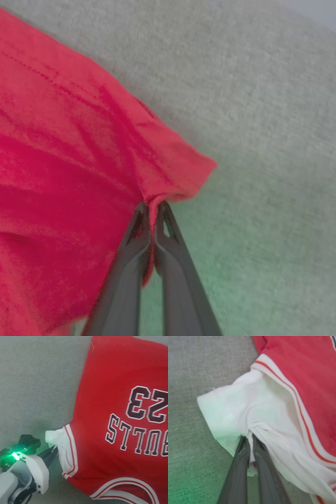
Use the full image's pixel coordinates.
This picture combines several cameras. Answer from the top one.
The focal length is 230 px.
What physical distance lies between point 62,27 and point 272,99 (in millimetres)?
125

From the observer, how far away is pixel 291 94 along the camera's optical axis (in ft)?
0.468

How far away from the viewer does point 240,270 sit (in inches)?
4.94

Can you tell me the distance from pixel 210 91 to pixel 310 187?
0.258ft

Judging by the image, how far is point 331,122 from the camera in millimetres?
146

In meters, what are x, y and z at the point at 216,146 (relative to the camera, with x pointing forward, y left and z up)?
(0.130, -0.026, 0.012)

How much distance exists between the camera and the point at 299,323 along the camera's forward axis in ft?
0.427

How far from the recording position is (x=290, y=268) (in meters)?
0.131

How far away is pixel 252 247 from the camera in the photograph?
0.420 feet

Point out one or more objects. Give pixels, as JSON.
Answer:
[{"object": "red hem", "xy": [175, 172]}]

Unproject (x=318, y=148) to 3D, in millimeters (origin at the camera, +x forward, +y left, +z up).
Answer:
(142, -88, 11)

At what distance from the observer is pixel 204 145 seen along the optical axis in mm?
129

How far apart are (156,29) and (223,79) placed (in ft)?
0.158

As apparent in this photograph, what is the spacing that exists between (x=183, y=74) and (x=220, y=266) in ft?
0.348

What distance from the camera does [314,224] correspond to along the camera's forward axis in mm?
137

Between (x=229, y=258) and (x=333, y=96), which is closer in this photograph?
(x=229, y=258)

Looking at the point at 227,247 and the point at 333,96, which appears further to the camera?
the point at 333,96
